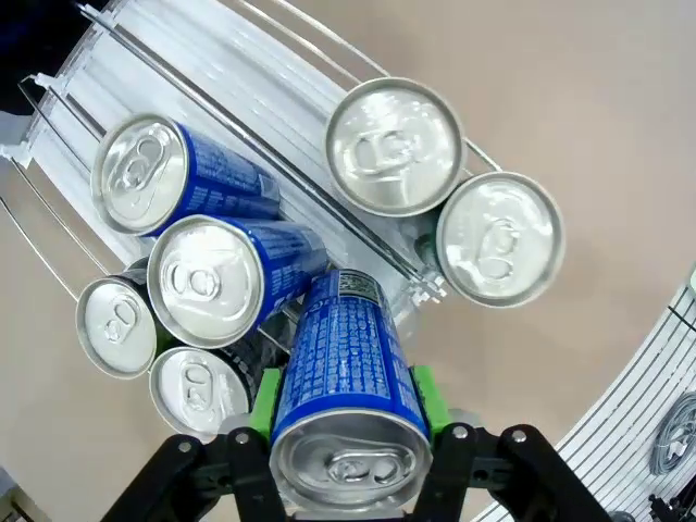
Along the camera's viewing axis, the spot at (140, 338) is 0.17m out.
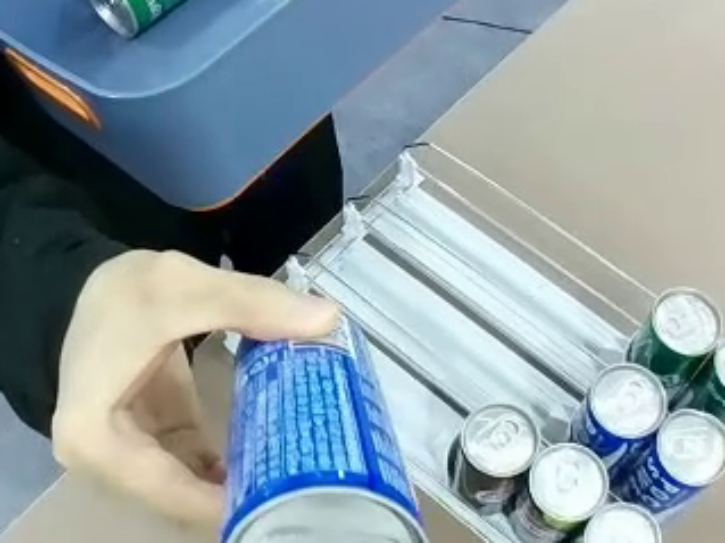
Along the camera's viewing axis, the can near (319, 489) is 0.21m out.
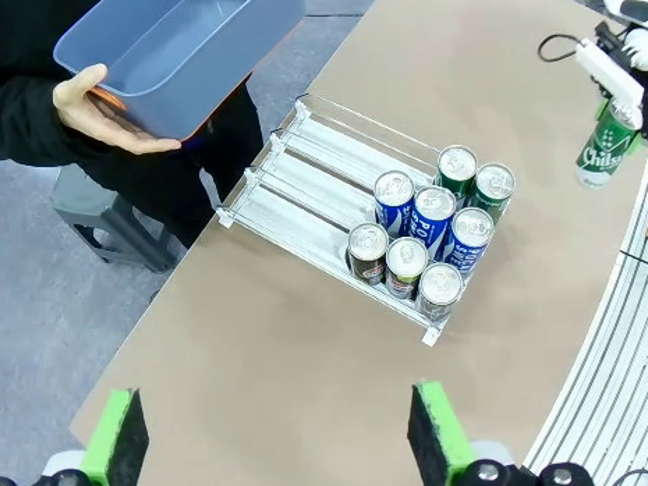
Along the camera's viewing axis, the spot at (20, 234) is 1.84m out.
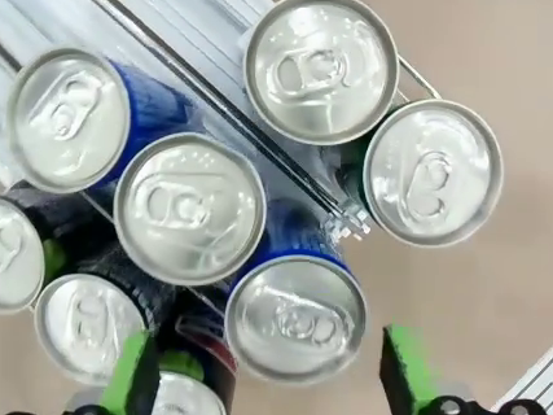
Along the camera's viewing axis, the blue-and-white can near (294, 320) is 0.16m out.
